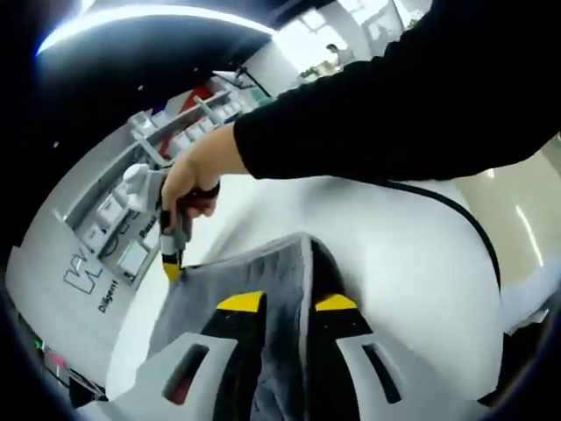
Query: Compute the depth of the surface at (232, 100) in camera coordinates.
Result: 393.6 cm.
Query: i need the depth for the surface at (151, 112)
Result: 236.9 cm.
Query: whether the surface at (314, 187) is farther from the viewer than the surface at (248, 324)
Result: Yes.
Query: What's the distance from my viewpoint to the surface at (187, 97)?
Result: 330.3 cm.
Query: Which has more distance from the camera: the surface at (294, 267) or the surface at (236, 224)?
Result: The surface at (236, 224).
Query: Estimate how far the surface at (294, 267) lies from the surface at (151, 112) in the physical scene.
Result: 372.9 cm.
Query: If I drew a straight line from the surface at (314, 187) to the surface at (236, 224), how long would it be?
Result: 16.8 cm.
